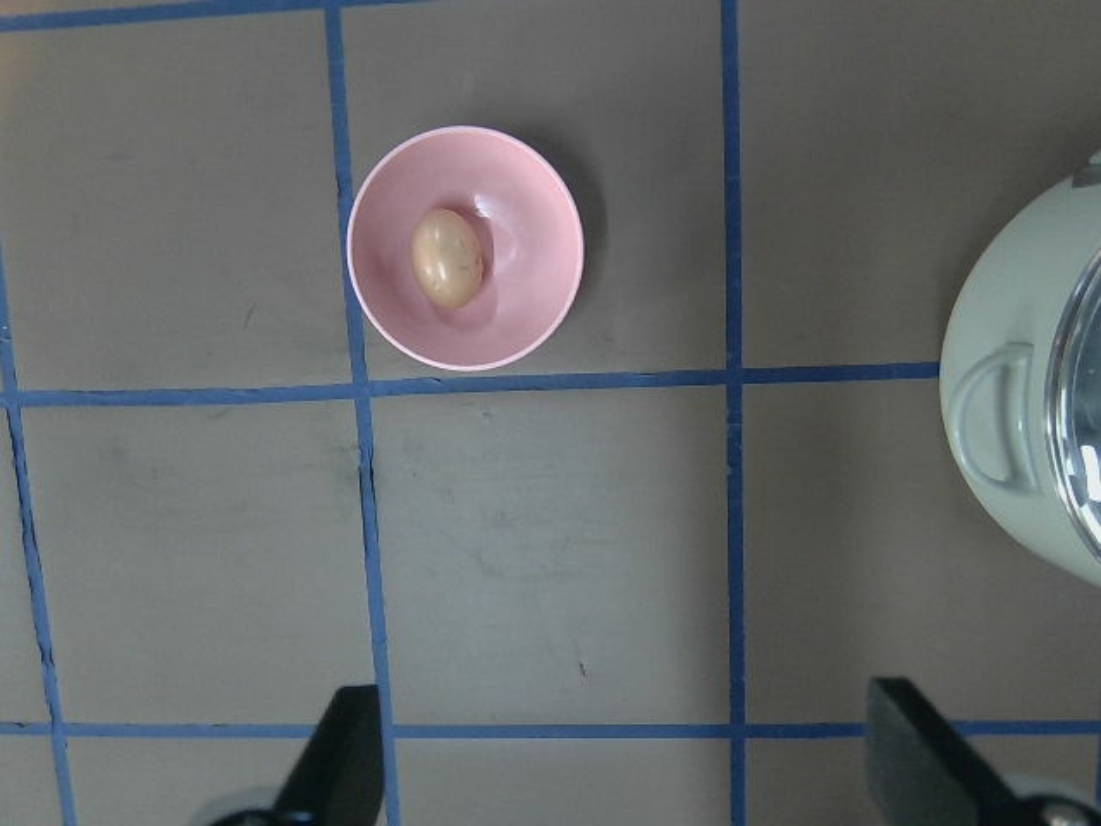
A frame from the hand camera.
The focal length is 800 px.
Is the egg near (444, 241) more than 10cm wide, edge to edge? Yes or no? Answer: No.
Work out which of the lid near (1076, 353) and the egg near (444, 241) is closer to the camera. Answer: lid
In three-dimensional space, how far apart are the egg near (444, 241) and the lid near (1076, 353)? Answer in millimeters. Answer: 326
